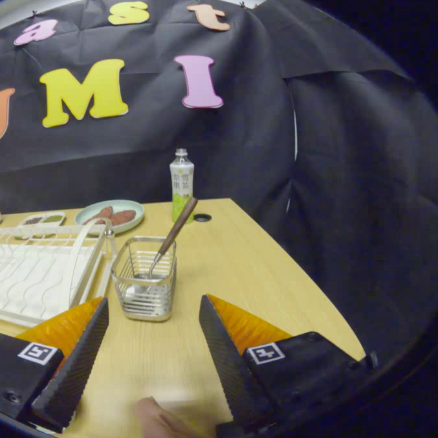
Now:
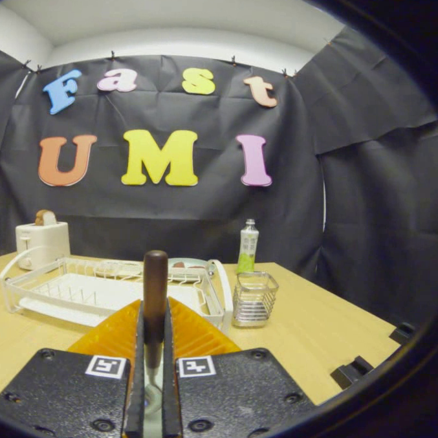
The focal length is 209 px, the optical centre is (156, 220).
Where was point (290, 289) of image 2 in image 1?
[232, 247]
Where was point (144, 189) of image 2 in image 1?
[68, 129]
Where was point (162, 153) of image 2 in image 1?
[83, 87]
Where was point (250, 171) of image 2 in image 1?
[194, 93]
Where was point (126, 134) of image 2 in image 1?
[42, 77]
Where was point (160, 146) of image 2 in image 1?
[80, 80]
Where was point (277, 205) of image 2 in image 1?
[233, 128]
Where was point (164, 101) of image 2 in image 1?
[86, 37]
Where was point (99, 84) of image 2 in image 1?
[16, 41]
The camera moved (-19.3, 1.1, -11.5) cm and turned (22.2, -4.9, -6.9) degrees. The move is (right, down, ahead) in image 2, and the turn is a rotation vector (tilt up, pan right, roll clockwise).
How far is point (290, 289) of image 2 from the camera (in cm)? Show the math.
Match in image 1: (232, 247)
Lens distortion: too large to triangulate
Depth: about 44.3 cm
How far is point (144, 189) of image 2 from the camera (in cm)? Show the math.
Match in image 1: (68, 129)
Lens distortion: too large to triangulate
Depth: about 92.6 cm
